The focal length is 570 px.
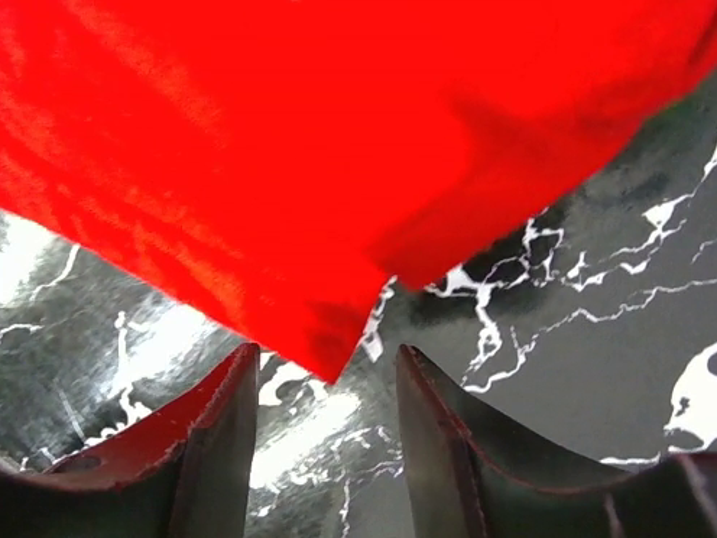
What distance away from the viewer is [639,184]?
12.8 centimetres

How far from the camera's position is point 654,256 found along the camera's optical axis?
0.444 feet

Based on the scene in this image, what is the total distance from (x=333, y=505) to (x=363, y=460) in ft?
0.093

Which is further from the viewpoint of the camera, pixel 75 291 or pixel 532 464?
pixel 75 291

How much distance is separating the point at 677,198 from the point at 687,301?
2.7 cm

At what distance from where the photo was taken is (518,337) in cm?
15.4

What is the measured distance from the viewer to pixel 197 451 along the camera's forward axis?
0.081 m

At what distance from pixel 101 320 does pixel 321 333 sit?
0.079 metres

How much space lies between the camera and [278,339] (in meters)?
0.167

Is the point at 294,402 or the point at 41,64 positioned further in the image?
the point at 294,402

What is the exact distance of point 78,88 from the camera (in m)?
0.146

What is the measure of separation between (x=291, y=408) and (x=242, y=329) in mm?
37

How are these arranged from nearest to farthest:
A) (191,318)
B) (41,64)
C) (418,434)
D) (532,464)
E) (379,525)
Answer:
(532,464), (418,434), (41,64), (191,318), (379,525)

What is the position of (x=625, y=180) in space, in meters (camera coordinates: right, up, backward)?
(0.059, 0.020, -0.129)

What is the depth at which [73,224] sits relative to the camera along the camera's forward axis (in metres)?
0.165

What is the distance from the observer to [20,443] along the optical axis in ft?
0.771

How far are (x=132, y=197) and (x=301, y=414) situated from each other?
0.087 m

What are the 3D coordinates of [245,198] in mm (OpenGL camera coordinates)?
(-30, 19, -150)

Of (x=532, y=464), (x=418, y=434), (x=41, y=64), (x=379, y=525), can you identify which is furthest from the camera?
(x=379, y=525)

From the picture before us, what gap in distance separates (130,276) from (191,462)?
11.2 cm

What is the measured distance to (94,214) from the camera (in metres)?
0.162

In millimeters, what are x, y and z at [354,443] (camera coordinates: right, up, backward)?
(-1, -58, -187)

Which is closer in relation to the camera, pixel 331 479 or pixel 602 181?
pixel 602 181
